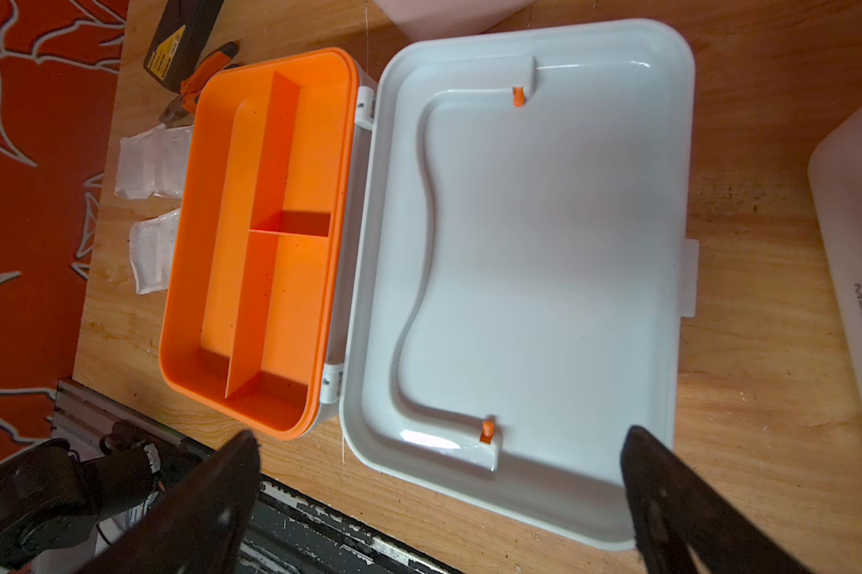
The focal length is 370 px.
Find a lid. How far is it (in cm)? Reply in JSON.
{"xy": [529, 261], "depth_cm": 20.1}
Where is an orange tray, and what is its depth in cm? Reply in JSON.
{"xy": [255, 263], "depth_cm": 25.5}
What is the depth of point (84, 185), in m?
0.650
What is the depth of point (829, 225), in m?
0.200
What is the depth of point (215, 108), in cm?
30.4
